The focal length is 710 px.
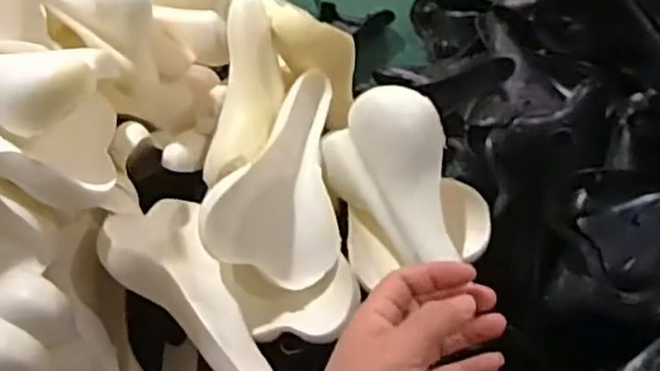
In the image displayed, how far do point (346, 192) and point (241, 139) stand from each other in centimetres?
14.0

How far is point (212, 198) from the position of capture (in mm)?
758

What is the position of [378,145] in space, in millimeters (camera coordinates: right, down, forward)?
(47, -41, 788)

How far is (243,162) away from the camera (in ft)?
2.679

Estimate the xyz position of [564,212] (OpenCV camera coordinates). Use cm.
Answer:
(25.3, 3.3, 83.3)

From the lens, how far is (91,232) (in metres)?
0.782

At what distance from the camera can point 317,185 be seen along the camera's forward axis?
2.764ft

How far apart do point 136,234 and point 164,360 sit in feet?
0.598

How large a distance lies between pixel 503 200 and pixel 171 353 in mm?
437

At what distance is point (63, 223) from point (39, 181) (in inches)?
2.70

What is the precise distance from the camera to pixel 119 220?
74.6cm

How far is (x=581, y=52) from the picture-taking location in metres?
1.037

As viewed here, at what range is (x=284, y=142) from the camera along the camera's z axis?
0.832 m

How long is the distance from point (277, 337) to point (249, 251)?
0.341 ft

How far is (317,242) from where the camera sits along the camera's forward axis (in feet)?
2.726

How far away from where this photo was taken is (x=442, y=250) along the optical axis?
76.5cm

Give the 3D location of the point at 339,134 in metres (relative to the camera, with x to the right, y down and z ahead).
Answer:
(0.006, -0.058, 0.858)
